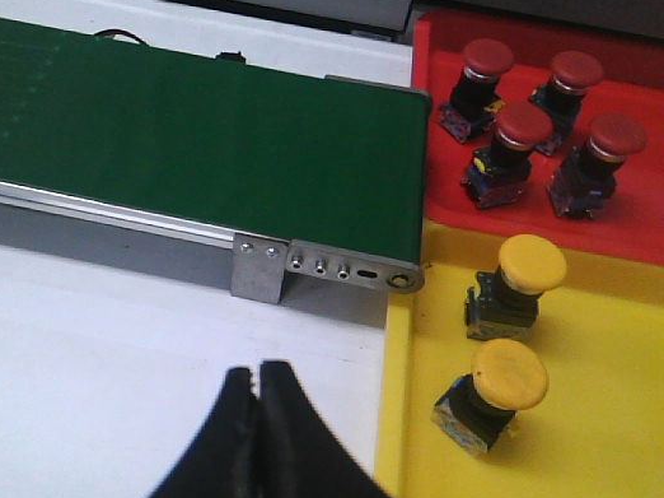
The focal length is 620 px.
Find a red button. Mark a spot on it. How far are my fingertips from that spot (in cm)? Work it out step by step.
Where the fingertips would meet: at (269, 414), depth ≈ 11.7 cm
Red button: at (487, 56), depth ≈ 46.7 cm
Forward = object depth - fingertip depth = 46.7 - 11.7 = 35.0 cm
Right of the fingertips ≈ 17.1 cm
Down from the fingertips ≈ -16.9 cm
Distance = √(forward² + right² + down²) = √(35.0² + 17.1² + (-16.9)²) = 42.5 cm
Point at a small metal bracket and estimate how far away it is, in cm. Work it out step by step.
Pixel: (258, 273)
Edges: (233, 264), (284, 273)
Apparent span = √((284 - 233)² + (273 - 264)²) = 52 px
Actual span ≈ 3.3 cm
Distance = focal length × actual span / apparent span = 620 × 3.3 / 52 = 39.3 cm
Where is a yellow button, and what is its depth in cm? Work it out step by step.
Pixel: (532, 263)
Edges: (504, 272), (562, 252)
Apparent span = √((562 - 504)² + (272 - 252)²) = 61 px
Actual span ≈ 3.6 cm
Distance = focal length × actual span / apparent span = 620 × 3.6 / 61 = 36.6 cm
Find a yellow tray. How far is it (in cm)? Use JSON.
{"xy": [566, 492], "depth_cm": 36.0}
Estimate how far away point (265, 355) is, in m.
0.40
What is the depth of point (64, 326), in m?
0.41
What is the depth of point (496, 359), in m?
0.32
